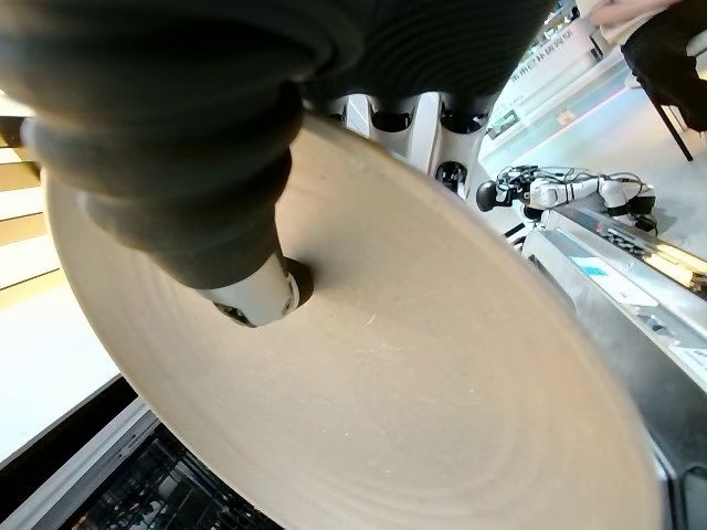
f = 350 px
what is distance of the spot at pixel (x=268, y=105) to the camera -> 5.5cm
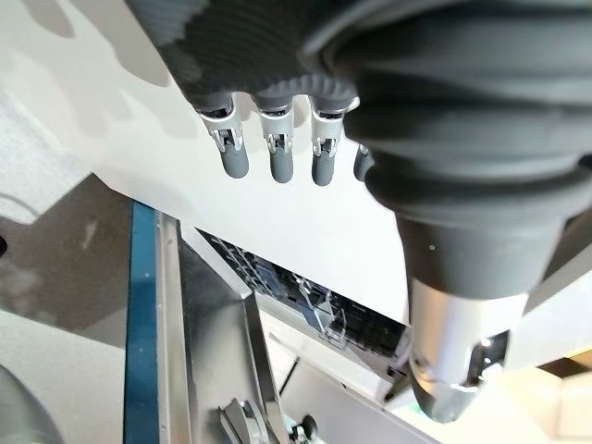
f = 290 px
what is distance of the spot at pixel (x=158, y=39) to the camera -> 7.7cm
